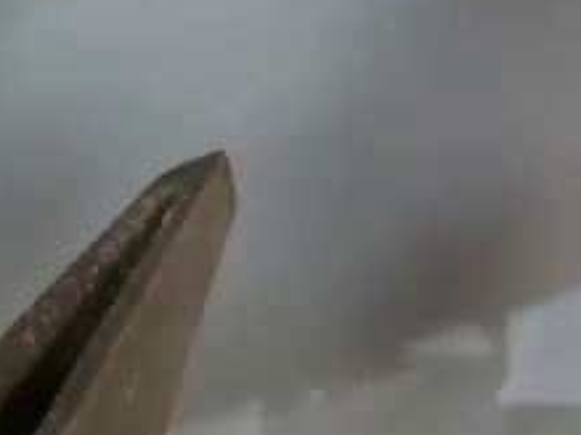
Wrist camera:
Report the depth value at the point at (423, 133). I need it in centimetres. Just the number.
=> 24.2
The point at (287, 6) from the point at (306, 110), distance (centimetres)? Just the number.
=> 3.7
which of the point at (335, 324) and the point at (287, 6) does the camera see from farther away
=> point at (287, 6)
Measure the point at (335, 324) to the point at (136, 49), straight line. I need it in centimetres. Just the number.
=> 10.5
please estimate depth for the point at (99, 128)
I need it in centimetres. Just the number.
=> 26.1
